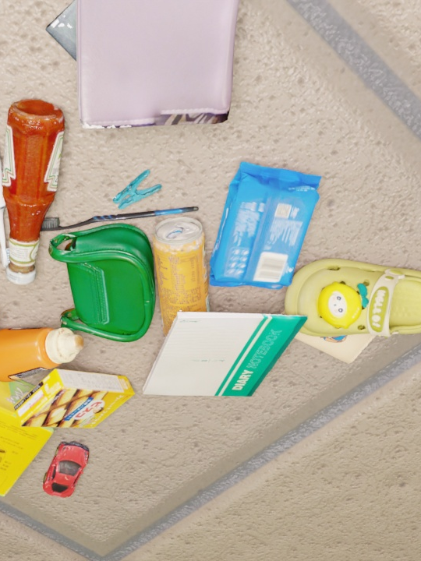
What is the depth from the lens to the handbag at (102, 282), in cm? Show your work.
Edges: (115, 223), (115, 341)
Real size across the line of sight ~ 13.6 cm
Apparent size = 341 - 223 = 118 px
Focal length ~ 720 px
Distance = focal length * real size / apparent size = 720 * 13.6 / 118 = 83.0 cm
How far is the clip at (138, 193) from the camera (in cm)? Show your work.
Edges: (112, 201), (150, 172)
Real size across the line of sight ~ 5.2 cm
Apparent size = sqrt((150 - 112)**2 + (201 - 172)**2) = 48 px
Distance = focal length * real size / apparent size = 720 * 5.2 / 48 = 78.0 cm
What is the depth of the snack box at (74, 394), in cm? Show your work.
Edges: (23, 397), (127, 399)
Real size across the line of sight ~ 13.3 cm
Apparent size = sqrt((127 - 23)**2 + (399 - 397)**2) = 104 px
Distance = focal length * real size / apparent size = 720 * 13.3 / 104 = 92.1 cm
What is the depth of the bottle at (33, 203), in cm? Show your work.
Edges: (38, 99), (21, 284)
Real size across the line of sight ~ 20.0 cm
Apparent size = sqrt((38 - 21)**2 + (284 - 99)**2) = 186 px
Distance = focal length * real size / apparent size = 720 * 20.0 / 186 = 77.4 cm
